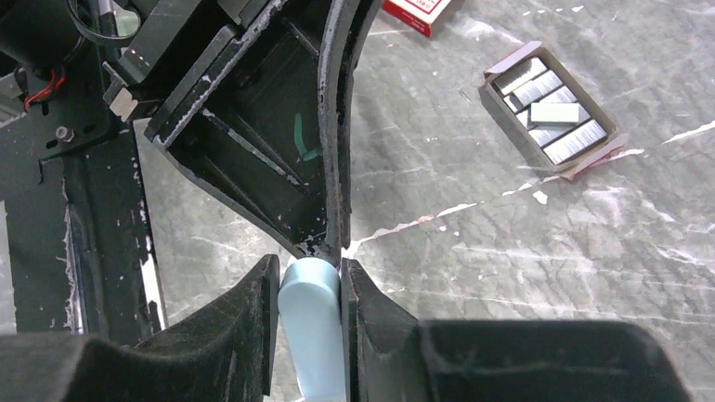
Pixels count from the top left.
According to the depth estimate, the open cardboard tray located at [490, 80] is 25.3 centimeters from the camera.
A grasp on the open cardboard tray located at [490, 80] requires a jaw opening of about 5.1 centimeters.
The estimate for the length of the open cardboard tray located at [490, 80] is 8.3 centimeters.
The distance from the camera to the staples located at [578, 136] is 23.7 centimeters.
